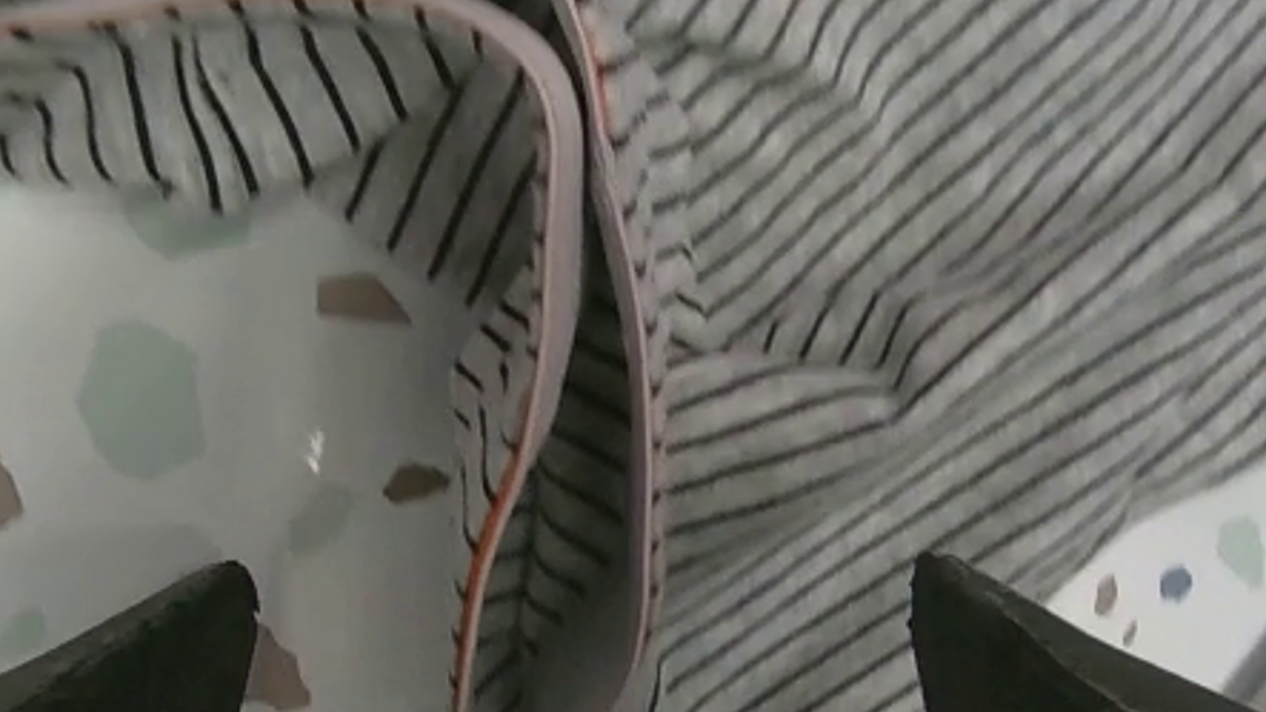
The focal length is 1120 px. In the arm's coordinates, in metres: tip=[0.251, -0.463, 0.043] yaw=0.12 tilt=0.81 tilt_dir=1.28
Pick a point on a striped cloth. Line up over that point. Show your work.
Striped cloth: at (861, 78)
Going straight down, the gripper lands at: (585, 579)
Error right in the picture ≈ 0.052 m
Error up in the picture ≈ 0.071 m
Picture right, in the arm's axes = (cos(yaw), sin(yaw)) = (cos(0.12), sin(0.12)) = (0.993, 0.120)
Picture up, in the arm's axes = (-sin(yaw), cos(yaw)) = (-0.120, 0.993)
Move = error right × picture right + error up × picture up = 0.052 × (0.993, 0.120) + 0.071 × (-0.120, 0.993) = (0.043, 0.077) m
Target = tip + move = (0.251, -0.463) + (0.043, 0.077) = (0.294, -0.386) m
Distance to move = √(0.043² + 0.077²) = 0.088 m
Lined up before moving (within 0.02 m)? 0.088 ≥ 0.02, so no
